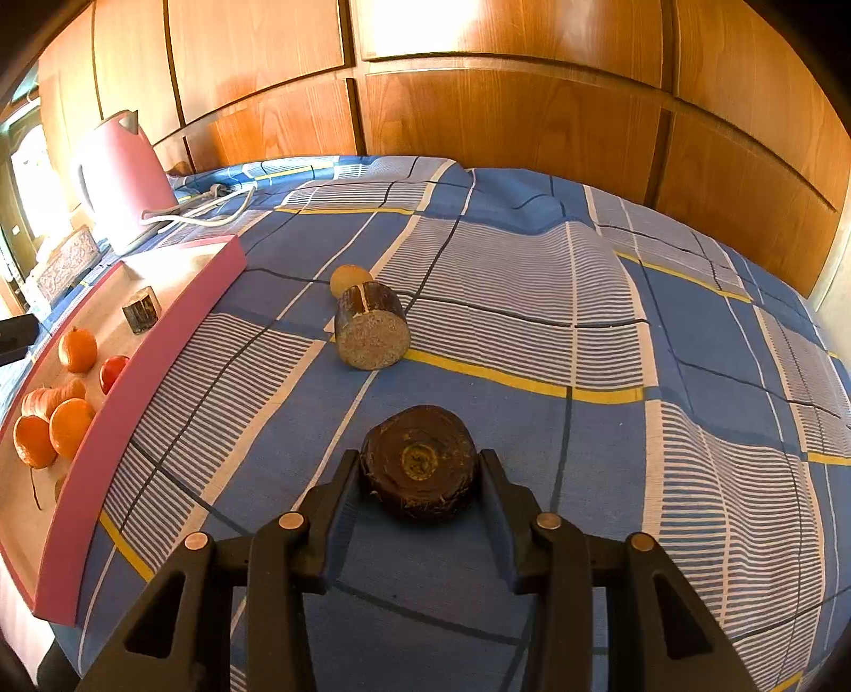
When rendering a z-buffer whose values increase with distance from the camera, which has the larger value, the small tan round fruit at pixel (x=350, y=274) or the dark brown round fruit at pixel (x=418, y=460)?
the small tan round fruit
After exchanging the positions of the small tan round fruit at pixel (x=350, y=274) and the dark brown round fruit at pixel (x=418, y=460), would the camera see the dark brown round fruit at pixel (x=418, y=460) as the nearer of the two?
no
